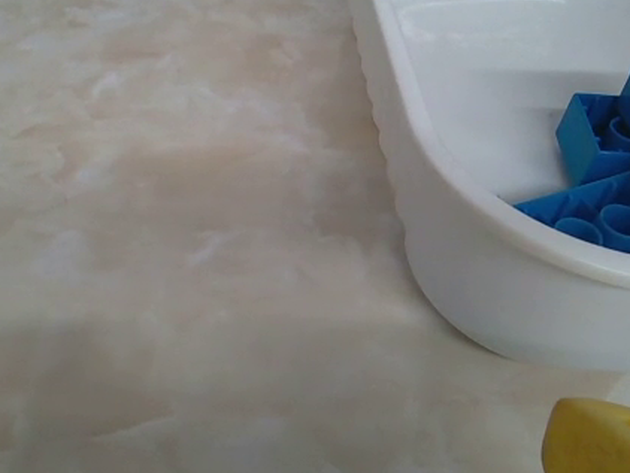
Sideways and up-down adjustment to point the claw at the white tub at x=482, y=251 (inches)? Just the number. Count left and up as positive.
[-2.0, 0.2]

remaining end effector advance to the white tub at x=482, y=251 (inches)? Just the number.
1.8

